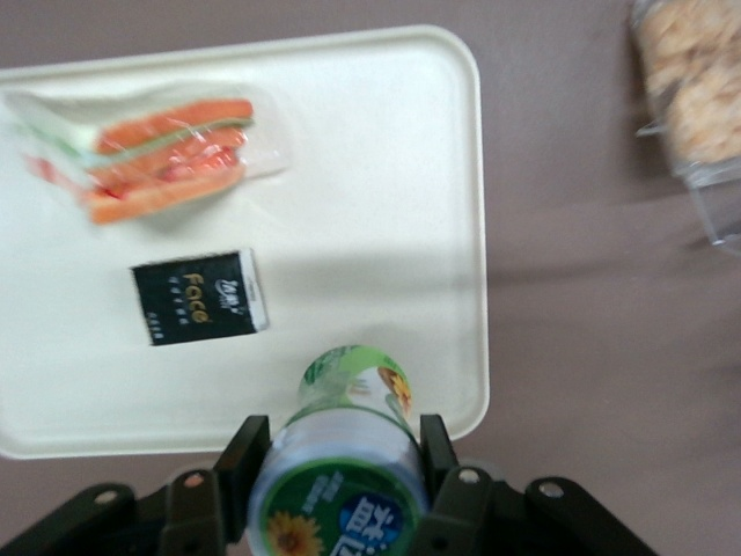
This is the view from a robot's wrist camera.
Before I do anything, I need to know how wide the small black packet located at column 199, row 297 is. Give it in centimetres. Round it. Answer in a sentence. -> The real width of the small black packet located at column 199, row 297 is roughly 5 centimetres.
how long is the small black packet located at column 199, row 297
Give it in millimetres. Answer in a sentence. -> A ruler laid along the small black packet located at column 199, row 297 would read about 76 millimetres.
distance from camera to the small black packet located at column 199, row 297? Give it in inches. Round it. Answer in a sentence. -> The camera is separated from the small black packet located at column 199, row 297 by 11 inches.
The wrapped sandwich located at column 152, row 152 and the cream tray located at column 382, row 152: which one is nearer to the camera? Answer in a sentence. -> The wrapped sandwich located at column 152, row 152 and the cream tray located at column 382, row 152 differ in depth, and the closer of them is the wrapped sandwich.
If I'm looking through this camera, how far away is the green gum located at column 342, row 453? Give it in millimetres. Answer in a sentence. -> Relative to the camera, the green gum located at column 342, row 453 sits at a depth of 119 millimetres.
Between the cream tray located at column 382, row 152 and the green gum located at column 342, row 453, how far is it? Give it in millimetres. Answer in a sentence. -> A straight line from the green gum located at column 342, row 453 to the cream tray located at column 382, row 152 would be 208 millimetres long.
